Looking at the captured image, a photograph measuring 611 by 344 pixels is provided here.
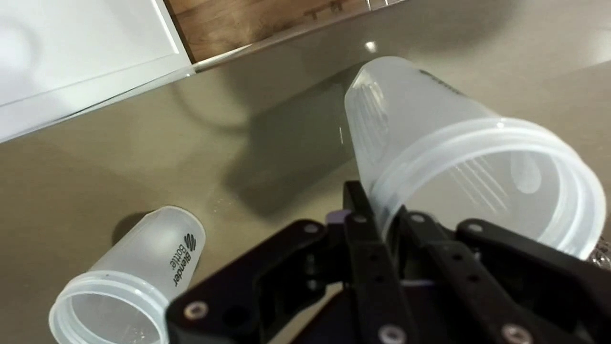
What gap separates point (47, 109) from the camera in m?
0.550

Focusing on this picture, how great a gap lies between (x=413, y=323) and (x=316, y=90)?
0.265 metres

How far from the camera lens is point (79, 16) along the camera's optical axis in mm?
694

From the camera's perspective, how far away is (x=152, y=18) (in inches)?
39.28

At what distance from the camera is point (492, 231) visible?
4.66 inches

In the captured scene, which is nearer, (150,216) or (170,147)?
(170,147)

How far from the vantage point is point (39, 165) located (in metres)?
0.365

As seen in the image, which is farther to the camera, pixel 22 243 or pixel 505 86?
pixel 22 243

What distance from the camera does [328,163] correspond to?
1.135ft

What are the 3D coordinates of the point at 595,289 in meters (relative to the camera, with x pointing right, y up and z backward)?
(0.075, -0.030, -0.092)

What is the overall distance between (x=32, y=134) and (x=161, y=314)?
0.233m

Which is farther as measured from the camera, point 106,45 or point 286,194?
point 106,45

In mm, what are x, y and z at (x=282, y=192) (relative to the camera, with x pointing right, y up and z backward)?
(-26, -20, -363)

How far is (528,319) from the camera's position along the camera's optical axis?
2.91 inches

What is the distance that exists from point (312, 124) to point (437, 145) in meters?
0.208

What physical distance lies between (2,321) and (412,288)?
607 millimetres

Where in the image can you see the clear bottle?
(425, 115)

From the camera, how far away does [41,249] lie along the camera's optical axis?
1.361ft
